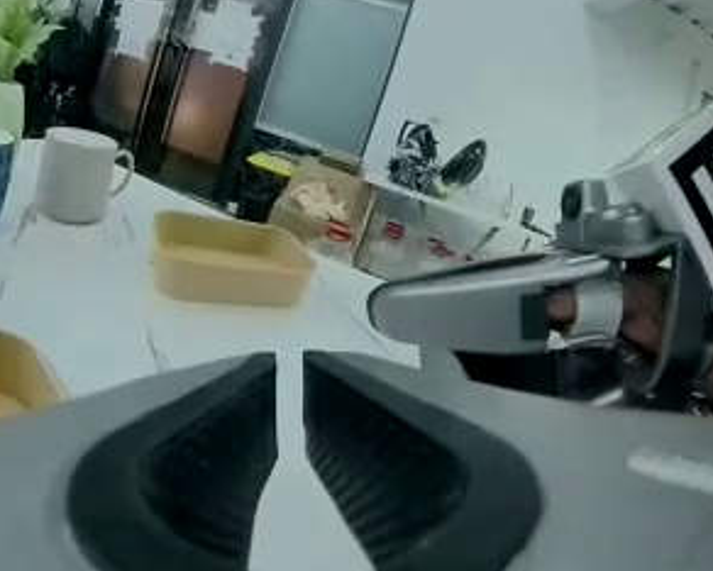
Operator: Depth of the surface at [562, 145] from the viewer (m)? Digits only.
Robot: 2.35
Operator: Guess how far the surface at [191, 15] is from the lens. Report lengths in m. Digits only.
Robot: 2.19
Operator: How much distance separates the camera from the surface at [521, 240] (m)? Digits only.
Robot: 2.29
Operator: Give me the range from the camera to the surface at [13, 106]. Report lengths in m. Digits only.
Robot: 0.28
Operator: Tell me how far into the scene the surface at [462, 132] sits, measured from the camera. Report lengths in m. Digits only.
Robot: 2.33
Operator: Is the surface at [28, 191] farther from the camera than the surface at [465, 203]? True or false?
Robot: false
